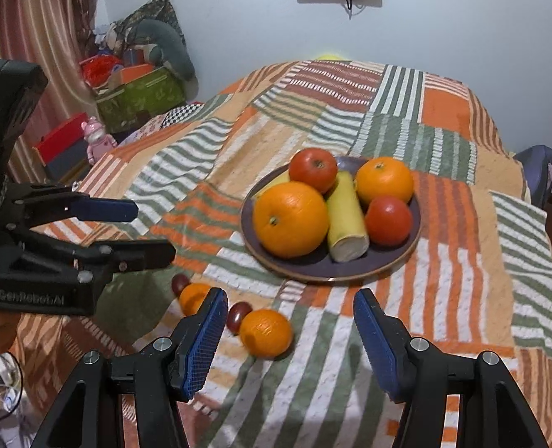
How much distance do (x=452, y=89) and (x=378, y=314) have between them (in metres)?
0.638

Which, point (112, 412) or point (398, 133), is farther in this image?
point (398, 133)

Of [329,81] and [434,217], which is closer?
[434,217]

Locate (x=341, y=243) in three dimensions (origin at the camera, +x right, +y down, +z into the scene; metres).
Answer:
(0.055, 0.016, 0.209)

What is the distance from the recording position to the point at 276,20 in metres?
1.027

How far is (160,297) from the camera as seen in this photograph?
0.689ft

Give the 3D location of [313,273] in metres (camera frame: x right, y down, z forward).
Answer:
(0.031, 0.041, 0.209)

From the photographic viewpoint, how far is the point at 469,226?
0.227 meters

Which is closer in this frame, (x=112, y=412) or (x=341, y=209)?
(x=112, y=412)

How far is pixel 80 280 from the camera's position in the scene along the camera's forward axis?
0.079 meters

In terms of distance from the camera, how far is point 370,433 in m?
0.113

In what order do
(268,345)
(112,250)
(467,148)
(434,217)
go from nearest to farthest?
(112,250) < (268,345) < (434,217) < (467,148)

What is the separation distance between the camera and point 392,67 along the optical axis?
51.8cm

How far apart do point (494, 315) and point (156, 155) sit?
49.6 centimetres

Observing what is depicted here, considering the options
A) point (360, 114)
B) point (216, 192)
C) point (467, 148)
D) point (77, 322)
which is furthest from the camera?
point (360, 114)

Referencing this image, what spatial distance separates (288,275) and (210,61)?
62.12 inches

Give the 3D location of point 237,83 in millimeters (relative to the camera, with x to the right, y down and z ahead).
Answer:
(-99, -348, 565)

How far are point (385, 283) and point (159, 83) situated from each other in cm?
162.9

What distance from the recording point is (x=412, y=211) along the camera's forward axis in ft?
0.776

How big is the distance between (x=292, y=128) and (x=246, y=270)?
282 mm

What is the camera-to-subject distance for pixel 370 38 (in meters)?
0.932

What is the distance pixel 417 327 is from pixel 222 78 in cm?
163.6

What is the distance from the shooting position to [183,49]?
1237 millimetres
